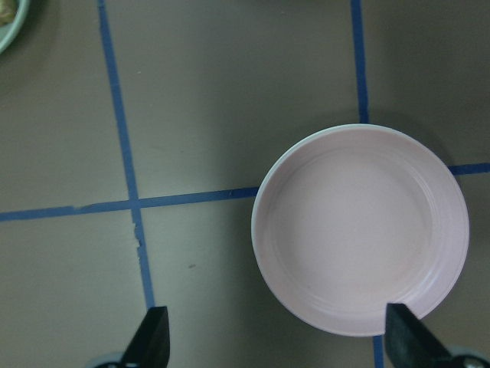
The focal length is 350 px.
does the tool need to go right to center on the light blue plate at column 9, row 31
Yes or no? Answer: no
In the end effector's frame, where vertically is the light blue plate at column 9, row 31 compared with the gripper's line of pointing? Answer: up: 19 cm
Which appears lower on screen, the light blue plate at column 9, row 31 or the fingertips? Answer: the fingertips
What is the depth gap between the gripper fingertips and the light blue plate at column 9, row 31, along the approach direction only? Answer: roughly 22 cm
